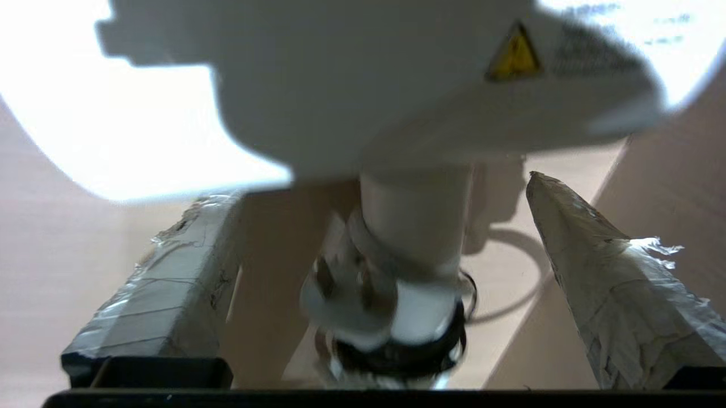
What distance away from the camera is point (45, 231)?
14.62 inches

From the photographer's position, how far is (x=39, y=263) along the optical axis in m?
0.389

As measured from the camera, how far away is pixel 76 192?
0.356 meters

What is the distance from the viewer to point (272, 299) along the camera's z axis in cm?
45.6

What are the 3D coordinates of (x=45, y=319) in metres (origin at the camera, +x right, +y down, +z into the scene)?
(-0.376, 0.134, 0.427)

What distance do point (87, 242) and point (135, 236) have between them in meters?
0.050

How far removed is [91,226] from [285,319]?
240 millimetres

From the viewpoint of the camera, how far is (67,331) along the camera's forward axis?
0.439 m

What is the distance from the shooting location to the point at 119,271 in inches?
16.09

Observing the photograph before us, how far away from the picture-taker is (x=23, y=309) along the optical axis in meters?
0.415

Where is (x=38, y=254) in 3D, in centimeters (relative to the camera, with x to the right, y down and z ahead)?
(-34.5, 5.2, 38.3)

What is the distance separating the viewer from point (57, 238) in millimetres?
378

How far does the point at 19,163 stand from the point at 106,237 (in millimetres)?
99

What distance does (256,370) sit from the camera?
0.510m

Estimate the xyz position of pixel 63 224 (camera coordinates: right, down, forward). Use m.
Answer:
(-0.308, 0.019, 0.371)
